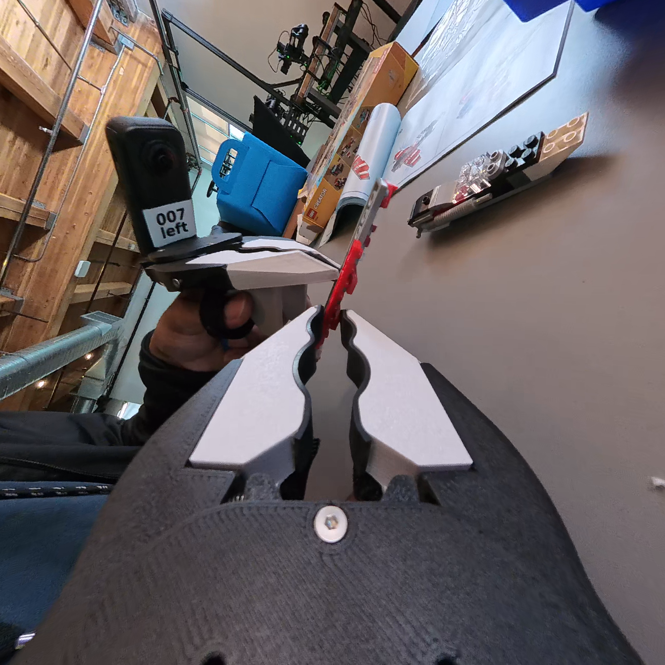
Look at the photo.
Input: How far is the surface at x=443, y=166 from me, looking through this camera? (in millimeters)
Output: About 235 mm from the camera.
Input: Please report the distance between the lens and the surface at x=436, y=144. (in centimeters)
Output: Depth: 25.6 cm.
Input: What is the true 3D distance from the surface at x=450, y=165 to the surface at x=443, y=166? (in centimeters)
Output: About 0.9 cm apart.
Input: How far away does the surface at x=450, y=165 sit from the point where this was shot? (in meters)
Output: I'd say 0.227 m.
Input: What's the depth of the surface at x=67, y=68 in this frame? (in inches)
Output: It's 130.3 in away.
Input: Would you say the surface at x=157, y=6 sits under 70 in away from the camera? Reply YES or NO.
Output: NO
